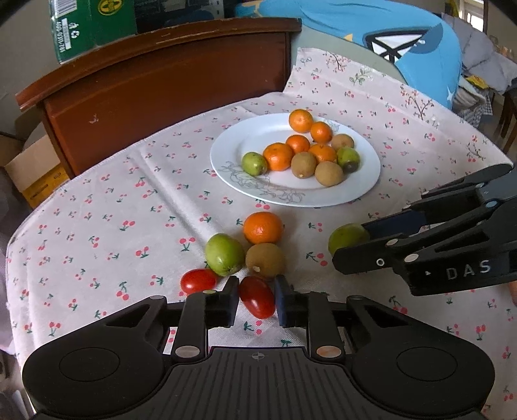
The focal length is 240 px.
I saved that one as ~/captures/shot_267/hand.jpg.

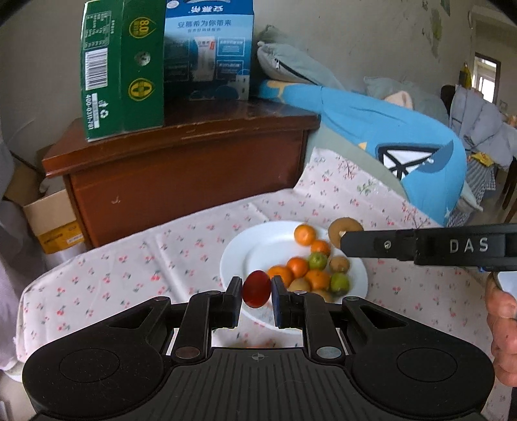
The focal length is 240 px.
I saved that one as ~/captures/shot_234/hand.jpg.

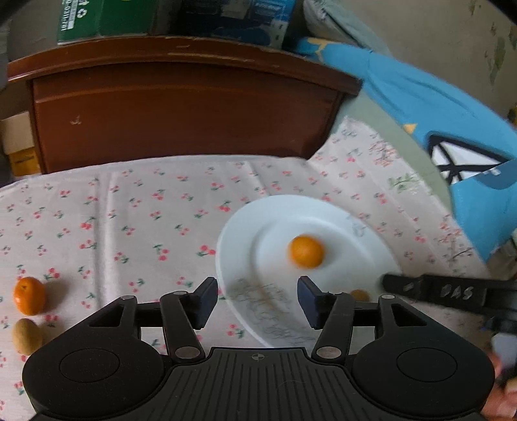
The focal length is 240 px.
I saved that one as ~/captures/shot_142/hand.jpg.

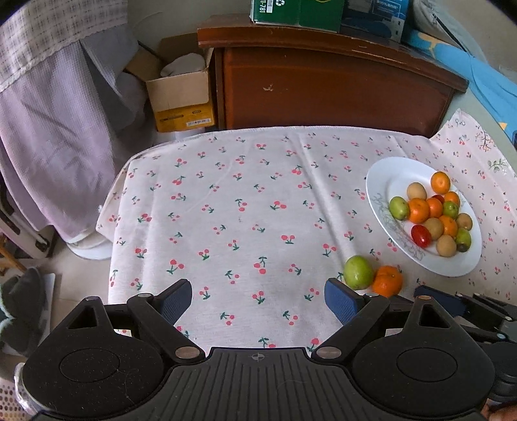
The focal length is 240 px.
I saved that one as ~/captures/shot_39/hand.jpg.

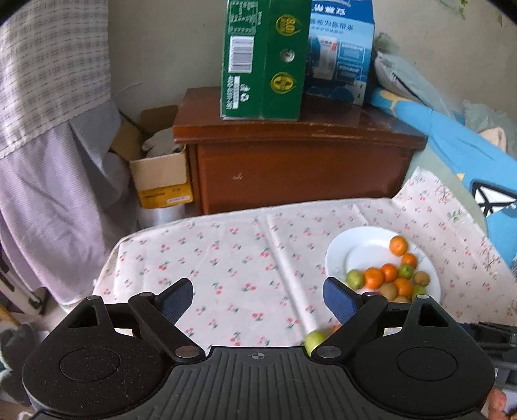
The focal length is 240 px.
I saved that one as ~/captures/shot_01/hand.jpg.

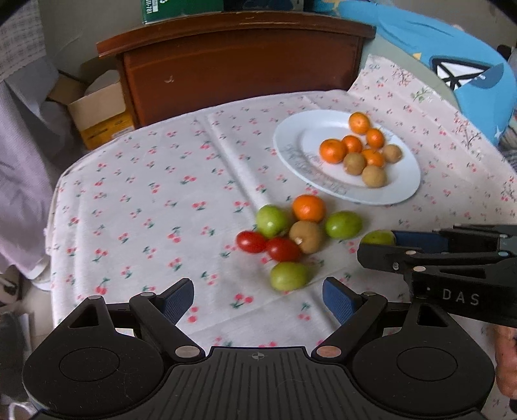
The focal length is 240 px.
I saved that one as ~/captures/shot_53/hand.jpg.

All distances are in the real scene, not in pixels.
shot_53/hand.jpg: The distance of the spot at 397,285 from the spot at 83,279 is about 29.9 cm.
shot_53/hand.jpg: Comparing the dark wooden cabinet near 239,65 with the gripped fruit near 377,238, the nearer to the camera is the gripped fruit.
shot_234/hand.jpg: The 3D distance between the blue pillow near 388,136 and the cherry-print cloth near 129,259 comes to 45.7 cm.
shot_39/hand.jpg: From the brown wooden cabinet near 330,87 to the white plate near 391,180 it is 17.0 cm.
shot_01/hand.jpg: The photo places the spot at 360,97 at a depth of 52.2 cm.
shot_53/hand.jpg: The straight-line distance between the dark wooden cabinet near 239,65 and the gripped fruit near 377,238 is 33.7 cm.
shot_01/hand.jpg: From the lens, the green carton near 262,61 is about 27.2 cm away.
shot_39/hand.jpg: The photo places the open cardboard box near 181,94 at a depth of 41.2 cm.
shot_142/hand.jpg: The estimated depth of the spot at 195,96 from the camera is 26.1 cm.
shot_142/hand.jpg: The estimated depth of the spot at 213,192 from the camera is 28.5 cm.
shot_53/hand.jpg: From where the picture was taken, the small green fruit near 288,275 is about 18.0 cm away.
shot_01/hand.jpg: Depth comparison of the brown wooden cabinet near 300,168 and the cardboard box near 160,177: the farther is the cardboard box.
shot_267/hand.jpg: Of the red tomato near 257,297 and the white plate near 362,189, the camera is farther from the white plate.
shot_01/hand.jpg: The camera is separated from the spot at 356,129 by 36.1 cm.
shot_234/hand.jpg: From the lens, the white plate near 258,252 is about 35.7 cm away.
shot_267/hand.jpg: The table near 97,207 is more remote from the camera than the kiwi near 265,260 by 7.5 cm.
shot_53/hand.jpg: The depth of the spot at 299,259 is 20.8 cm.
